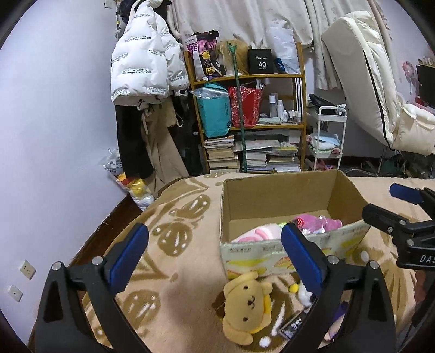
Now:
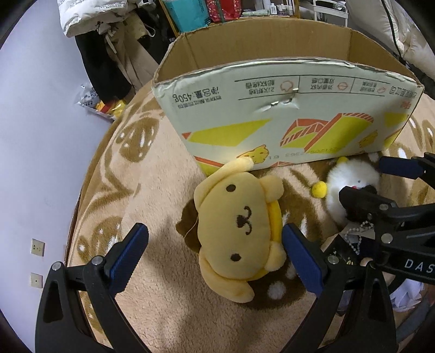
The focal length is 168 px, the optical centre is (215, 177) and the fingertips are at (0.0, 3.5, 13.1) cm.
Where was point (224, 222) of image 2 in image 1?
[240, 303]
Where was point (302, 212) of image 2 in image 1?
[283, 300]
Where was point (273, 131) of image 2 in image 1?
[271, 261]
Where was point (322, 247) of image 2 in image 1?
[292, 318]
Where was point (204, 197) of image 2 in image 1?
[230, 291]
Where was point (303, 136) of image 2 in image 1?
[286, 263]
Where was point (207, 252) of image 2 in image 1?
[228, 318]
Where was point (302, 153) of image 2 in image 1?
[286, 269]
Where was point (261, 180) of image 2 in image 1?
[261, 284]
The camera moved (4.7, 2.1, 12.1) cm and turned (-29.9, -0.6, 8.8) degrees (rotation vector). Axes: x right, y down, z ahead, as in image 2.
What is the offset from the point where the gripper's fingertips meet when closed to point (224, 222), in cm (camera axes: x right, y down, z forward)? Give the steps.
Same point in image 1: (240, 303)
Lens distortion: too large to triangulate
Depth by eye ≈ 10.9 cm
Right of the camera = (x − centre x) × depth ÷ focal length = (224 − 215) × 10.9 ÷ 168 = 0.6 cm
Down from the camera = (y − centre y) × depth ÷ focal length = (222 − 177) × 10.9 ÷ 168 = 2.9 cm
Offset = (right, down, depth) − fingertips = (0.6, 2.9, 10.9) − (0.0, 3.5, 13.1) = (0.6, -0.6, -2.2) cm
If I closed now, would that point be between the fingertips? maybe
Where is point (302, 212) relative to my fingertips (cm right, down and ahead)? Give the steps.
Same point in image 1: (283, 300)
Lens distortion: too large to triangulate
Depth by eye ≈ 13.9 cm
Right of the camera ≈ 8.1 cm
Down from the camera ≈ 3.2 cm
Offset = (right, down, depth) − fingertips = (8.1, 3.2, 13.9) − (0.0, 3.5, 13.1) = (8.1, -0.3, 0.8) cm
If I closed now, would that point be between the fingertips? no
